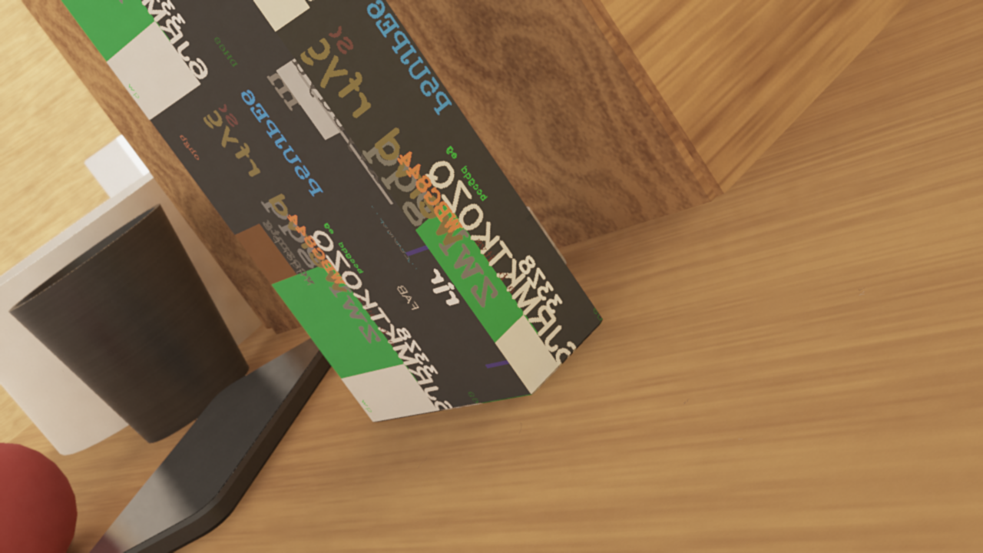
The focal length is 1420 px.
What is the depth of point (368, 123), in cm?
37.4
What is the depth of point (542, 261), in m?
0.40
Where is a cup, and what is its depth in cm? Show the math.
Position in the image: (137, 327)
Edge pixels: (79, 378), (206, 288)
Span in the image = sqrt((206 - 79)**2 + (378 - 288)**2) = 156 px
Actual span ~ 6.9 cm
Depth = focal length * actual span / span in the image = 1420 * 6.9 / 156 = 62.8 cm
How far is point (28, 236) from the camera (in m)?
4.14
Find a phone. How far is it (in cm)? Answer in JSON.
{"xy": [217, 457], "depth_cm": 51.3}
